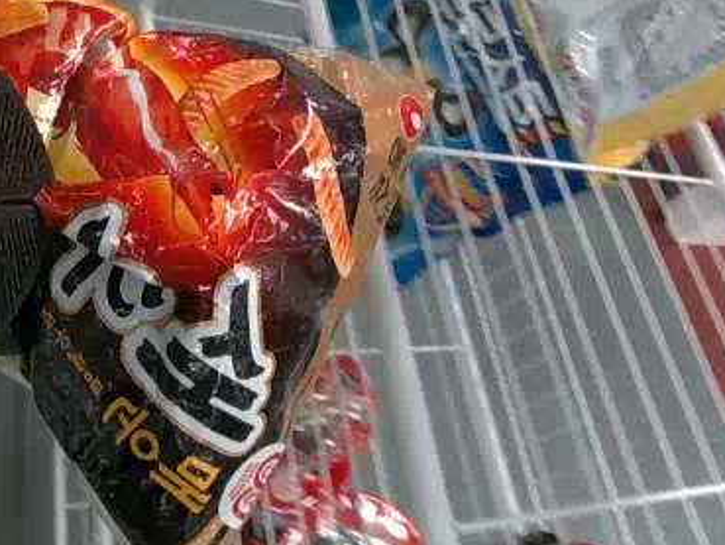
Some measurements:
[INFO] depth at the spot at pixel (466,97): 50.9 cm
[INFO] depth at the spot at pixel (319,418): 63.1 cm
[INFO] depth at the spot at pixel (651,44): 39.0 cm
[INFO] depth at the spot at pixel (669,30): 38.4 cm
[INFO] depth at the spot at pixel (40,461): 107.4 cm
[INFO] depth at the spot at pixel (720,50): 36.8 cm
